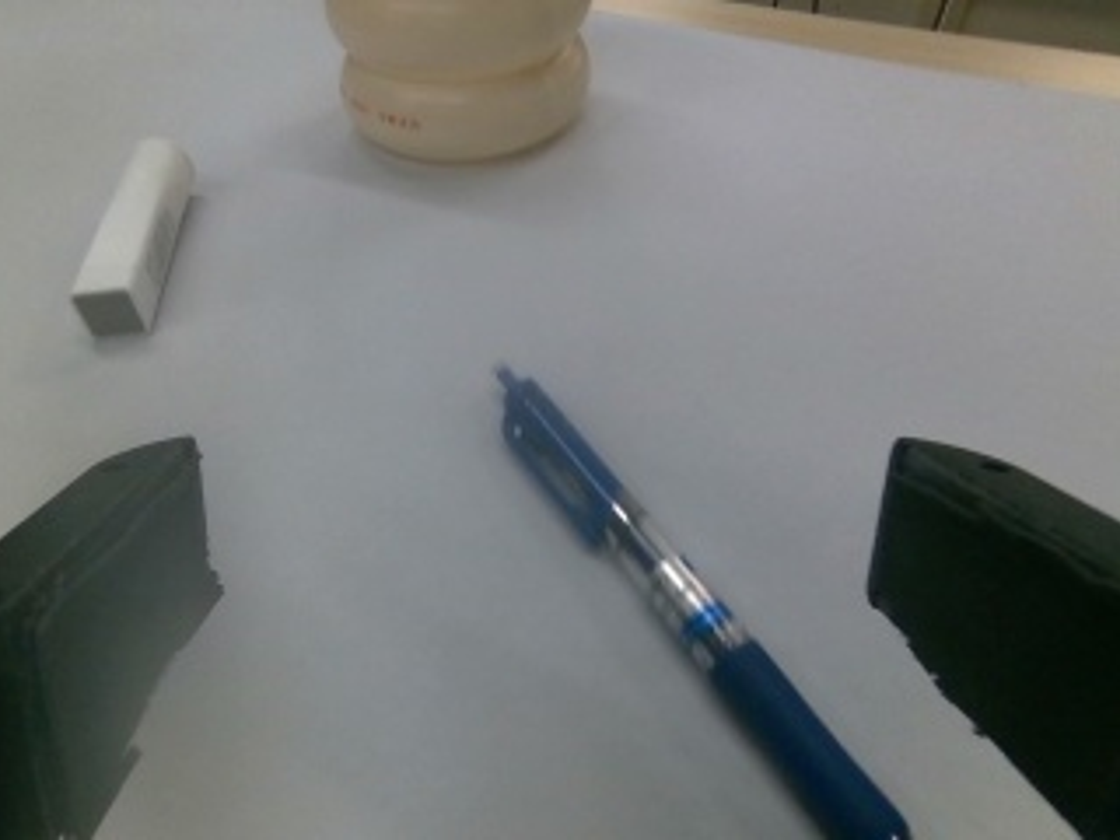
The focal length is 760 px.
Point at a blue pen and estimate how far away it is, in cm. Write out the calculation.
Pixel: (638, 540)
Endpoints: (668, 632), (711, 596)
Size in the image = sqrt((711 - 668)^2 + (632 - 596)^2) = 56 px
Physical size: about 1.2 cm
Depth = focal length * physical size / size in the image = 760 * 1.2 / 56 = 16.3 cm
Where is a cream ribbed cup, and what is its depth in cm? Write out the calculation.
Pixel: (463, 82)
Endpoints: (341, 80), (586, 80)
Size in the image = 586 - 341 = 245 px
Physical size: about 9.5 cm
Depth = focal length * physical size / size in the image = 760 * 9.5 / 245 = 29.5 cm
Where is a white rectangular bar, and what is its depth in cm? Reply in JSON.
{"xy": [134, 239], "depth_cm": 24.4}
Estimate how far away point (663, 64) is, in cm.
35.0
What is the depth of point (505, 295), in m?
0.24
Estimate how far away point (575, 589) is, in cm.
16.8
